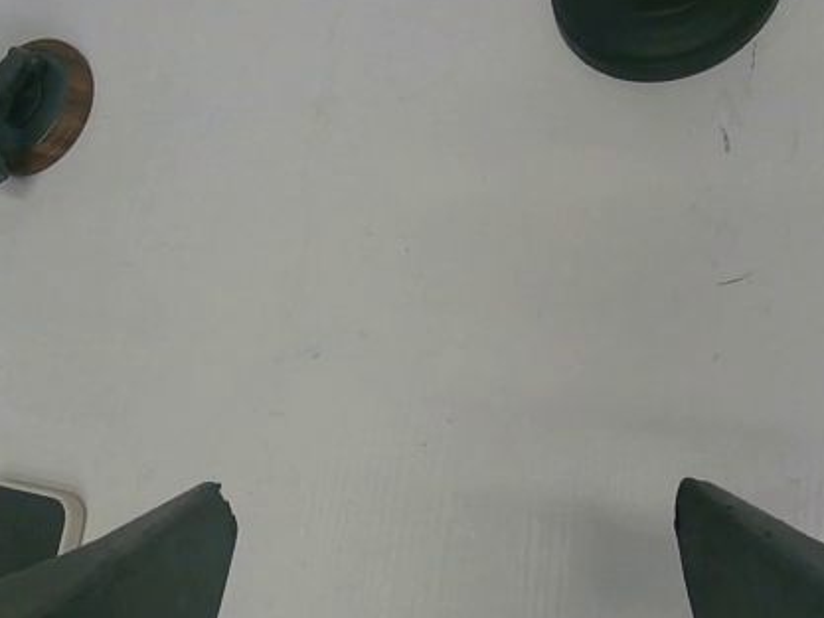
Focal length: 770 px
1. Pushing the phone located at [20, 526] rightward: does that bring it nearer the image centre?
Yes
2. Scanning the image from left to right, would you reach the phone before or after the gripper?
Before
